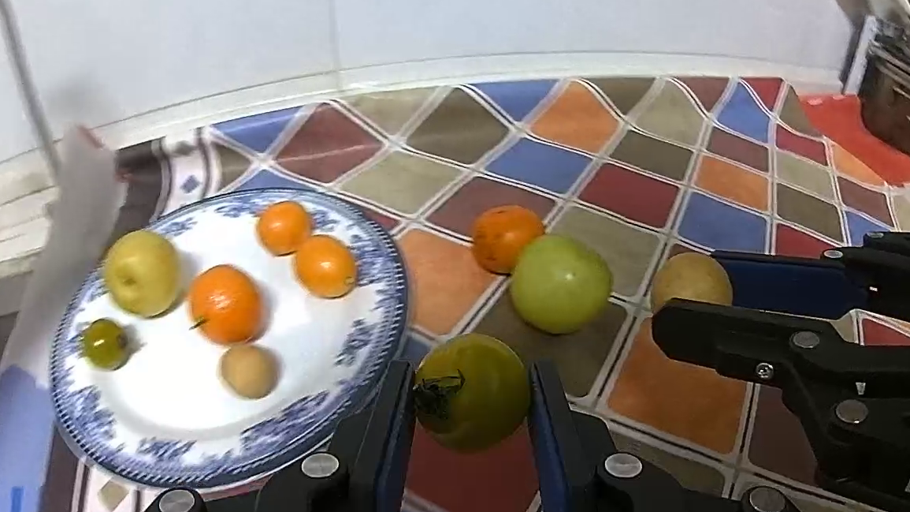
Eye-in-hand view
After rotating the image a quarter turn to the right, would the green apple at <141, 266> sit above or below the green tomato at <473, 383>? Above.
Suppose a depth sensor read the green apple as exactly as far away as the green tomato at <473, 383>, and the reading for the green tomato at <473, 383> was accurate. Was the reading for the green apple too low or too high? Too low.
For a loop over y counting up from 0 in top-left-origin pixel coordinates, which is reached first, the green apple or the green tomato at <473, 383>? The green apple.
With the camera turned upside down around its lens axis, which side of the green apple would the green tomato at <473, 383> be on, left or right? Left.
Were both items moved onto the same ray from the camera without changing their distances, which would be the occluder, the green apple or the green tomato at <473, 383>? The green tomato.
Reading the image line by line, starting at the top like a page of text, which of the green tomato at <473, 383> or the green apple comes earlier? The green apple.
